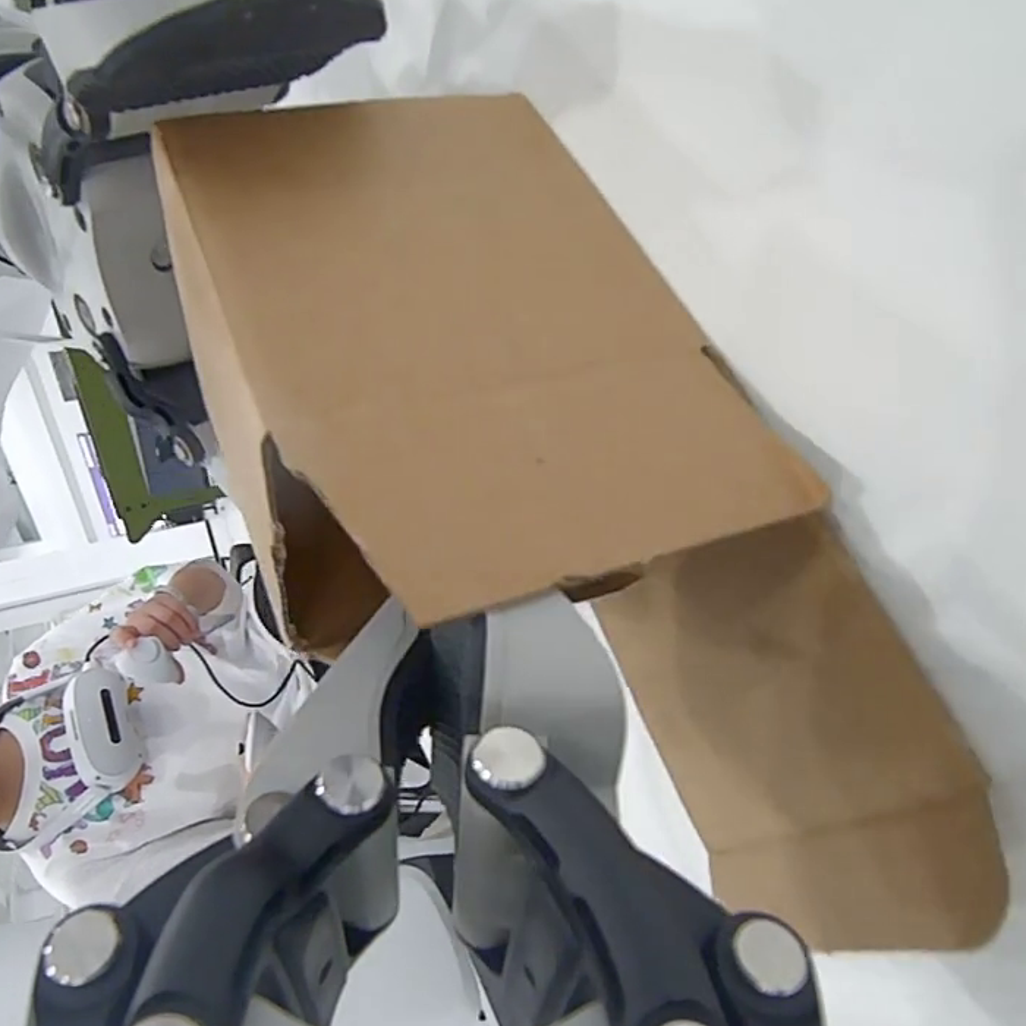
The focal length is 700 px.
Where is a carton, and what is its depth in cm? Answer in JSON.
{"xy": [459, 393], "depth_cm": 11.0}
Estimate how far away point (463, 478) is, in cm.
10.4
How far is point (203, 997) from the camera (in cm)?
6.0
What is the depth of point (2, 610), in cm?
576.2
